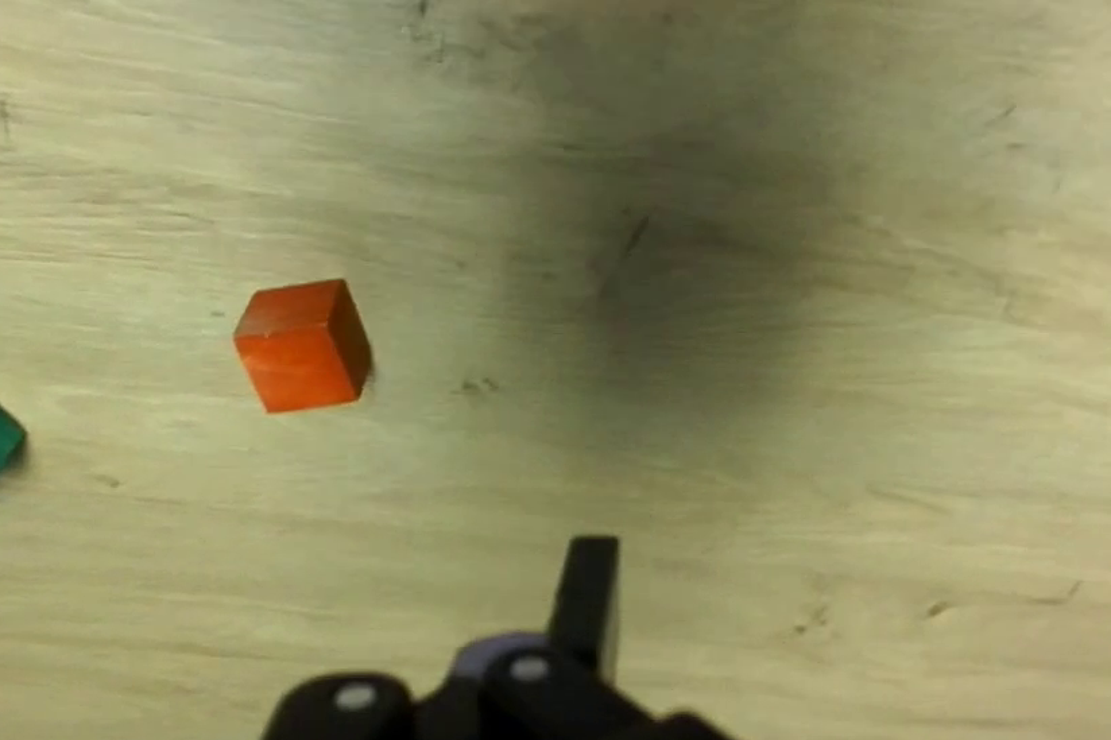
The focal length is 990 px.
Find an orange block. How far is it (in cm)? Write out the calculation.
Pixel: (305, 348)
Endpoints: (237, 358), (365, 337)
Size in pixels = √((365 - 237)² + (358 - 337)²) = 130 px
Physical size ≈ 5.2 cm
Depth = focal length · physical size / size in pixels = 990 · 5.2 / 130 = 39.6 cm
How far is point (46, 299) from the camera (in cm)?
41.0
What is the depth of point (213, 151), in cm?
38.0
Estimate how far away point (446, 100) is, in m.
0.38
